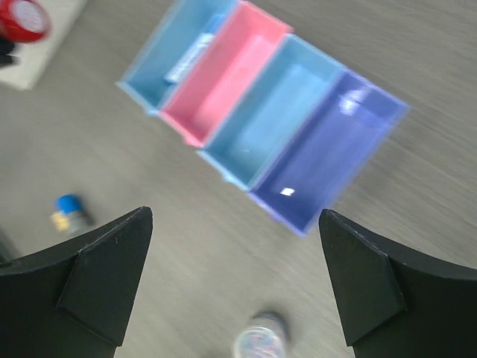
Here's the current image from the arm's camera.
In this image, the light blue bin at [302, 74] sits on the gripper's right.
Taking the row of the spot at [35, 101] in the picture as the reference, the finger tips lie below it.
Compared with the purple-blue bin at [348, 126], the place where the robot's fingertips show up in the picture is lower.
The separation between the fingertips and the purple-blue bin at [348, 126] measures 267 millimetres.
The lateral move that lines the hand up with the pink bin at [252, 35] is 19 millimetres to the right.
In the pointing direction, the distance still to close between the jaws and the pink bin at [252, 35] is 321 millimetres.
